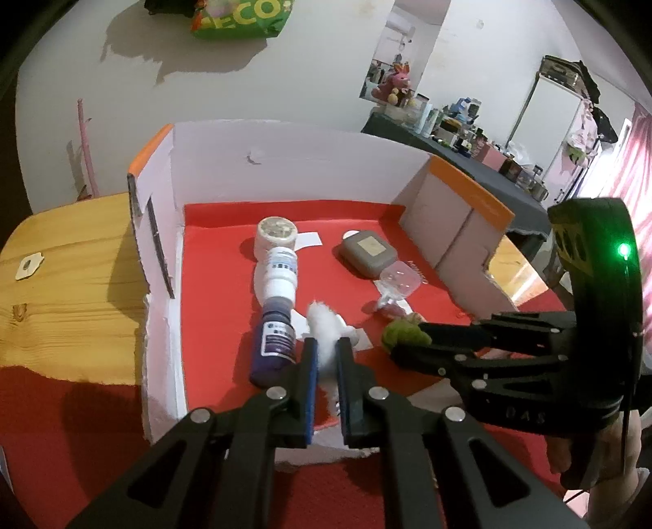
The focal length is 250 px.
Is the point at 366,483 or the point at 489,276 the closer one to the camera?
the point at 366,483

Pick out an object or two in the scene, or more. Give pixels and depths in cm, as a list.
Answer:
- white plush toy [324,326]: 12.8 cm
- purple bottle [275,346]: 13.3 cm

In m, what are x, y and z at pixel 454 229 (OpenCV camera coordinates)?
(0.139, -0.058, 0.243)

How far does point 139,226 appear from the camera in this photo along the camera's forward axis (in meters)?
0.10

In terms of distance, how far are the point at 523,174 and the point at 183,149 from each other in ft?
5.38

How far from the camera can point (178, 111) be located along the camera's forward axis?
2.293 feet

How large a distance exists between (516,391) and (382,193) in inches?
9.87

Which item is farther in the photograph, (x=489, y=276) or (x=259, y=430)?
(x=489, y=276)

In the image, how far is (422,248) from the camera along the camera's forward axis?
289 millimetres

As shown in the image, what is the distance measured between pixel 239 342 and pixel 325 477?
0.342 feet

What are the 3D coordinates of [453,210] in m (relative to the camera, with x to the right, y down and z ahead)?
(0.139, -0.079, 0.240)

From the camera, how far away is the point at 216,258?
203 millimetres

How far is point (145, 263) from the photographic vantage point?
0.362 feet

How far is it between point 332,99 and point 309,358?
46.13 inches

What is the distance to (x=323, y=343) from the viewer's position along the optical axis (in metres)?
0.12

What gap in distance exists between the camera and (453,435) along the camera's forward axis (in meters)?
0.06

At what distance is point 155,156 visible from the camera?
4.17 inches
